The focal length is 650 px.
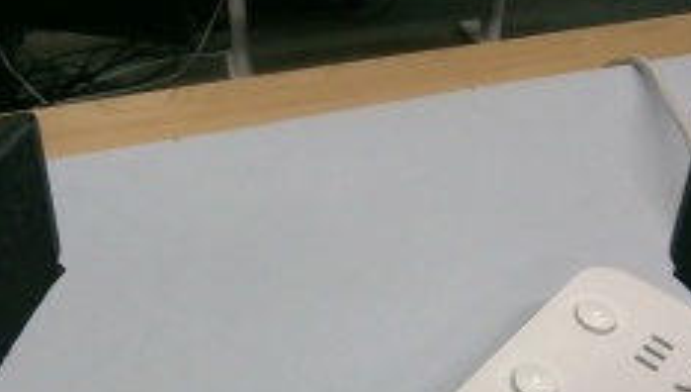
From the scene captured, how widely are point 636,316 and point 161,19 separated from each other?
6.581ft

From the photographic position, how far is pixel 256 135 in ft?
1.335

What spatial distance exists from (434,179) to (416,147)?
0.033 metres

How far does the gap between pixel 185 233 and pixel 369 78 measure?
0.227 m

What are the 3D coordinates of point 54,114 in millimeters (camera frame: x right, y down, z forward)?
(-214, -60, 462)

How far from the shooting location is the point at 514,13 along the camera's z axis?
8.055ft

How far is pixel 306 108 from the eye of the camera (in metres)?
0.465

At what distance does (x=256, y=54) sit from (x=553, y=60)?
5.395 ft

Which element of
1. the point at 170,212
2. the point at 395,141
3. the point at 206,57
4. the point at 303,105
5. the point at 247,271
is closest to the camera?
the point at 247,271

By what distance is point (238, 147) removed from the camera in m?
0.394

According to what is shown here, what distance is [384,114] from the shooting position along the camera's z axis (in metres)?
0.428

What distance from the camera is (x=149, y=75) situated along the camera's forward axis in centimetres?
194.9

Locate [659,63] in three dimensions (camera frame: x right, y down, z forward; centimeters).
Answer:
(23.5, -9.9, 48.7)

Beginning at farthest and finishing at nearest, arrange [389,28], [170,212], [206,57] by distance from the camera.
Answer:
1. [389,28]
2. [206,57]
3. [170,212]

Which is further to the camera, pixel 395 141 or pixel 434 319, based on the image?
pixel 395 141

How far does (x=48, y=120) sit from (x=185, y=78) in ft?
5.042

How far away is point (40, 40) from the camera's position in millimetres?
2034

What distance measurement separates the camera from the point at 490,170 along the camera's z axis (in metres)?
0.378

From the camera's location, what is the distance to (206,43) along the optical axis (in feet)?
6.739

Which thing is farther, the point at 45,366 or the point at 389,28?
the point at 389,28

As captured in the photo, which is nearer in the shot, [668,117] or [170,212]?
[170,212]

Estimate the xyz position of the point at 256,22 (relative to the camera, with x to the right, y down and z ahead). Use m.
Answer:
(-0.320, -0.620, 2.264)

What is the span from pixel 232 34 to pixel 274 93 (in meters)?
1.403
